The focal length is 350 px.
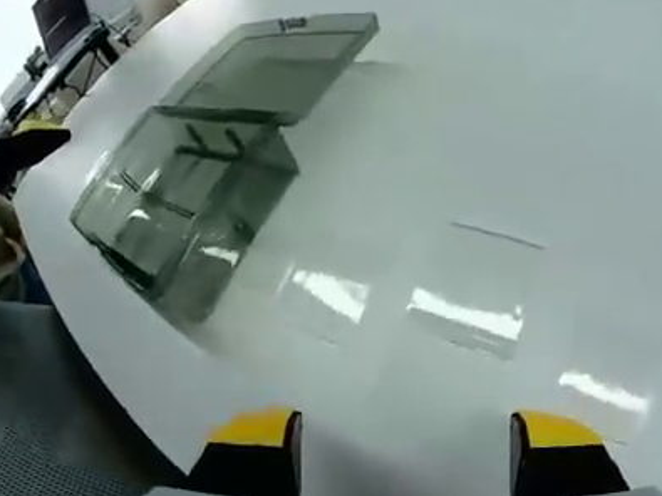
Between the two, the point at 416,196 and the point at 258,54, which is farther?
the point at 258,54

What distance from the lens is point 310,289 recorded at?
0.584 ft

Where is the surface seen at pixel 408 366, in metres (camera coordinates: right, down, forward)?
(0.032, 0.051, 0.143)

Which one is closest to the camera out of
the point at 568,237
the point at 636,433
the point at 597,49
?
the point at 636,433

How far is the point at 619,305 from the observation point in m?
0.118

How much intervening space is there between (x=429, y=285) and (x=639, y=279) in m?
0.105

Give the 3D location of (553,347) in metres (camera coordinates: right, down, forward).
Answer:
(0.093, 0.043, 0.123)

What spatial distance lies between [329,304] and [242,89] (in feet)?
0.600

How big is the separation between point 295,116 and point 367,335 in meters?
0.126

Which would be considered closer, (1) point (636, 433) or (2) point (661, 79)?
(1) point (636, 433)

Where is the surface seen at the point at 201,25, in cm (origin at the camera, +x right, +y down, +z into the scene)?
(-25.0, -39.3, 51.5)

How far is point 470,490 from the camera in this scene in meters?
0.108

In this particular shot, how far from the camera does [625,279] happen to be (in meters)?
0.122

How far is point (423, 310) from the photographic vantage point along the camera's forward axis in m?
0.153

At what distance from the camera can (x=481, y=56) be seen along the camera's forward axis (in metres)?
0.230

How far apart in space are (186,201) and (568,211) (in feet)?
0.816

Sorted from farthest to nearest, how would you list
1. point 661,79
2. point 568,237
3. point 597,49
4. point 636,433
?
point 597,49, point 661,79, point 568,237, point 636,433

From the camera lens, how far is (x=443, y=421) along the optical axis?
0.126m

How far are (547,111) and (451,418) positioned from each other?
0.192m

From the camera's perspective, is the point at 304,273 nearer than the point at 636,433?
No

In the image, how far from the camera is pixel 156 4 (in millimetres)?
3322

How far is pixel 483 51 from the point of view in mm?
233

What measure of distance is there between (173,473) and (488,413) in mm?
168
